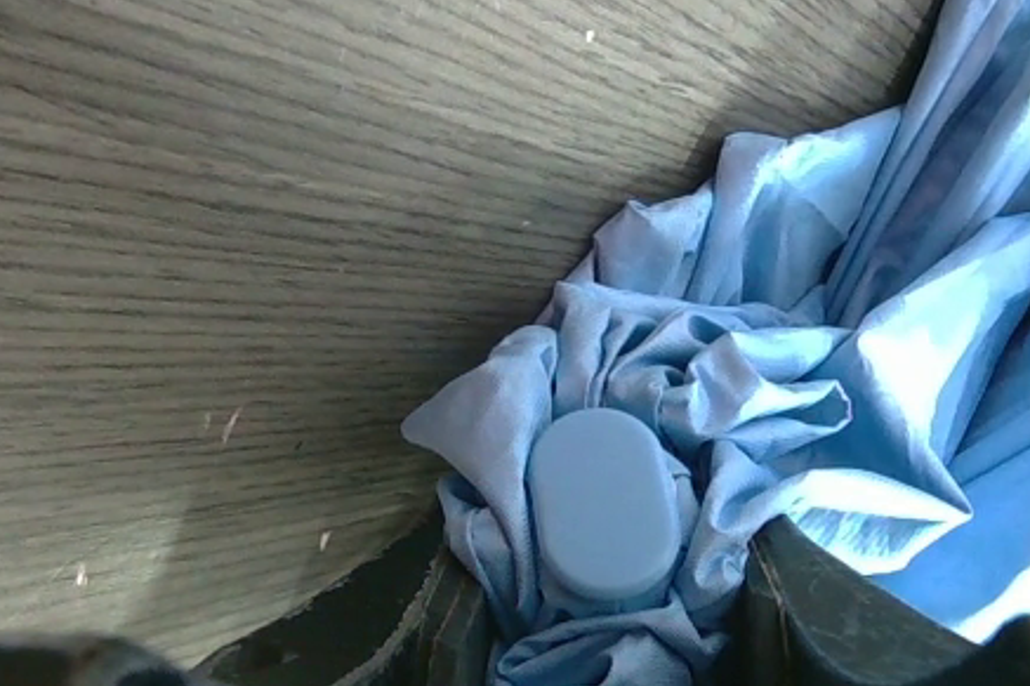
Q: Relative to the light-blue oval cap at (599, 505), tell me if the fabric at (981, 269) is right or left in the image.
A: right
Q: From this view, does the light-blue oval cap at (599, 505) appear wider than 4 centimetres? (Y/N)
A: N
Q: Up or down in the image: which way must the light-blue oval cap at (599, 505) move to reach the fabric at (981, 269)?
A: up
